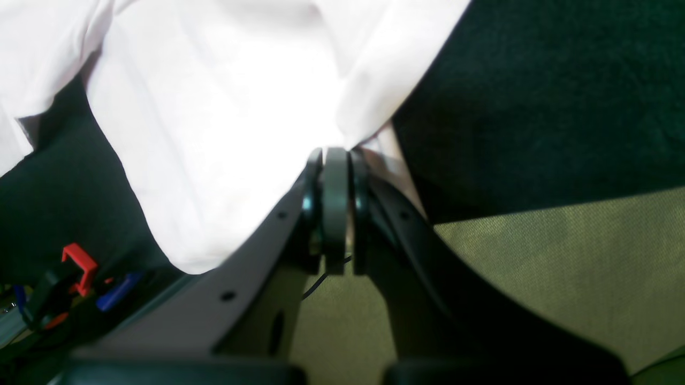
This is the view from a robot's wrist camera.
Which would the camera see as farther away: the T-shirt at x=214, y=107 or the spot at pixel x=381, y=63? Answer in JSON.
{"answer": "T-shirt at x=214, y=107"}
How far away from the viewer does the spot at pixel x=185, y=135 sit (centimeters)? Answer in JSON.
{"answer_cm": 14.4}
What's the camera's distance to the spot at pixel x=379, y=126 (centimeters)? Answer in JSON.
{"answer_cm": 10.2}
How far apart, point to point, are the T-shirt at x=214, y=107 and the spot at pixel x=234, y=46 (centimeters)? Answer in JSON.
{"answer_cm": 2.9}
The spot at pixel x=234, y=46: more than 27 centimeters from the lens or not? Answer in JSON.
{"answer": false}
